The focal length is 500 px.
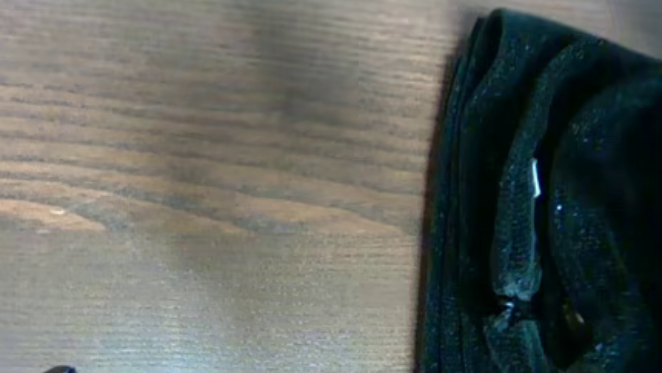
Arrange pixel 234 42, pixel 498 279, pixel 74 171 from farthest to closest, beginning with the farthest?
pixel 234 42, pixel 74 171, pixel 498 279

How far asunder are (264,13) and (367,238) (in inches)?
5.76

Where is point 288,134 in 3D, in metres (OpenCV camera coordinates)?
(-0.024, -0.029, 0.287)

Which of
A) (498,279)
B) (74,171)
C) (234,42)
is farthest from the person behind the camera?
(234,42)

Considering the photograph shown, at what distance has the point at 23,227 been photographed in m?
0.249

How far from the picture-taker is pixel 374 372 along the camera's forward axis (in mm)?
265

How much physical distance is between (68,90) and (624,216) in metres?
0.289

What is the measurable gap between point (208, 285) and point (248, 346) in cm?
3.8

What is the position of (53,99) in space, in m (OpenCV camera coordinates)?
(-0.150, -0.047, 0.267)

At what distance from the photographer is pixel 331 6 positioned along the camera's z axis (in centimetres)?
31.1

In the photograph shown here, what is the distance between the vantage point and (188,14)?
0.959 feet

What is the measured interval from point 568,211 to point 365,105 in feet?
0.410

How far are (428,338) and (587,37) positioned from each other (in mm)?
177

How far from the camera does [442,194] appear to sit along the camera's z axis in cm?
28.8

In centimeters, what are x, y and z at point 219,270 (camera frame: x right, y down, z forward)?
(-5.9, 4.5, 26.2)

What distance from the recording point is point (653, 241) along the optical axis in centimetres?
22.8

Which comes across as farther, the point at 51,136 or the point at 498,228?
the point at 51,136

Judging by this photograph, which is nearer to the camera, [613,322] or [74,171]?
[613,322]

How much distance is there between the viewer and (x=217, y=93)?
0.285m

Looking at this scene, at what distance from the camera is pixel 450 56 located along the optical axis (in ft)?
1.042

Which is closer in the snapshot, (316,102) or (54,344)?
(54,344)

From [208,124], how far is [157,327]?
4.45 inches

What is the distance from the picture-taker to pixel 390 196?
289mm
